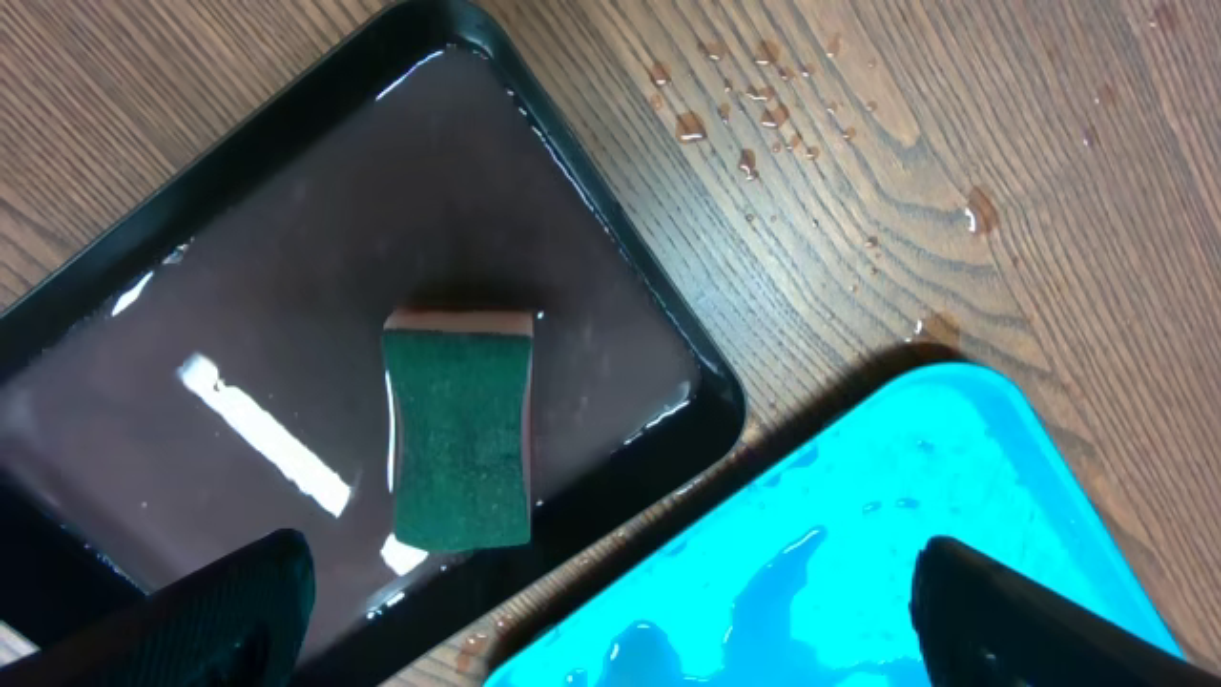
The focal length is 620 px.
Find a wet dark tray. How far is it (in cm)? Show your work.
Position in the image: (401, 189)
Edge pixels: (162, 191), (455, 628)
Size in the image = sqrt((455 - 162)^2 + (628 - 191)^2) = 526 px
Actual size: about 21.1 cm
Distance from the camera = focal length * actual size / size in the image = 620 * 21.1 / 526 = 24.9 cm
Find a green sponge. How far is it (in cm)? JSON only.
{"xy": [455, 352], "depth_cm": 22.1}
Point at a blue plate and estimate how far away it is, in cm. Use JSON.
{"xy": [765, 603], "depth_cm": 30.4}
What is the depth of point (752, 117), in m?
0.24
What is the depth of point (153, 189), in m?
0.23
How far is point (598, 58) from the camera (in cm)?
22.9
